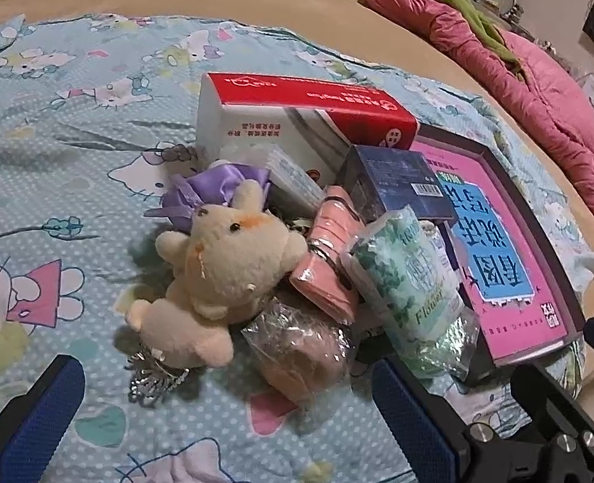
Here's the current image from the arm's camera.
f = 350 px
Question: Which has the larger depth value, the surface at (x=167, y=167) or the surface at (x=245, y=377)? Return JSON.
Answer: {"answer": "surface at (x=167, y=167)"}

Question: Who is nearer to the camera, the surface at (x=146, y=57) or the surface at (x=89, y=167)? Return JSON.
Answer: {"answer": "surface at (x=89, y=167)"}

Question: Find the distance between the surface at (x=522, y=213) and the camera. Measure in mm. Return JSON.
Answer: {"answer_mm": 408}

